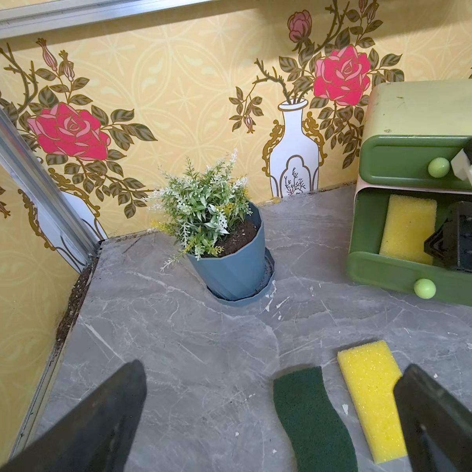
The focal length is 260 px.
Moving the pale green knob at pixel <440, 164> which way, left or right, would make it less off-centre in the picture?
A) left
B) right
A) left
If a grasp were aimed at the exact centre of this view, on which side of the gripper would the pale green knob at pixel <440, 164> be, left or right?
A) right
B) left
A) right
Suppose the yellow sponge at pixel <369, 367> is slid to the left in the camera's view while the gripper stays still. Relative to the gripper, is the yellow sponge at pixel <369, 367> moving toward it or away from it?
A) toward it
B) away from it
A) toward it
